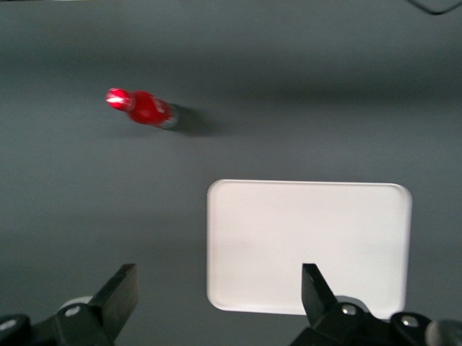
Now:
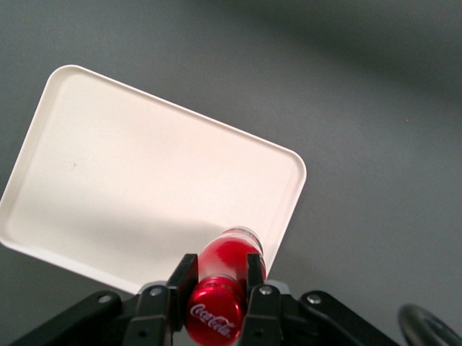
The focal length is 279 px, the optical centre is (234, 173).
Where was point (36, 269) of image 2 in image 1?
[244, 318]
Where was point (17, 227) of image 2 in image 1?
[222, 296]
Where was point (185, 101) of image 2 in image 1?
[302, 175]
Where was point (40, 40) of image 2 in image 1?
[190, 171]
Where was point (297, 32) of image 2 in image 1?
[363, 95]
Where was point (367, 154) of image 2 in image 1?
[448, 163]
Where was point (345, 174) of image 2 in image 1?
[435, 183]
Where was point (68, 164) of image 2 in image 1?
[239, 245]
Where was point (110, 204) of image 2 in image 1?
[277, 262]
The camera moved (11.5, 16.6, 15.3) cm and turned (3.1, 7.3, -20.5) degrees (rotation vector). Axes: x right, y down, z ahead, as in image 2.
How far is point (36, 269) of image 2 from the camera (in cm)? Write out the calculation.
Same point in image 1: (244, 318)
Lens distortion: small
Corrected for the turn = (244, 318) rotated by (-3.1, -7.3, 20.5) degrees = (152, 327)
Shift in x = 152 - 36 = 116 px
Pixels from centre = 152 - 234 = -82 px
Depth = (focal length * move right - pixels from centre * move ahead) / shift = (279 * 11.5 - (-82) * 15.3) / 116 = (3208.5 - (-1254.6)) / 116 = 4463.1 / 116 = 38.5 cm
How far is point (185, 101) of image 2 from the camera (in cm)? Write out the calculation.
Same point in image 1: (302, 175)
Lens distortion: small
Corrected for the turn = (302, 175) rotated by (-3.1, -7.3, 20.5) degrees = (259, 207)
Shift in y = 207 - 101 = 106 px
Pixels from centre = 207 - 173 = 34 px
Depth = (focal length * move down - pixels from centre * move ahead) / shift = (279 * 16.6 - 34 * 15.3) / 106 = (4631.4 - 520.2) / 106 = 4111.2 / 106 = 38.8 cm
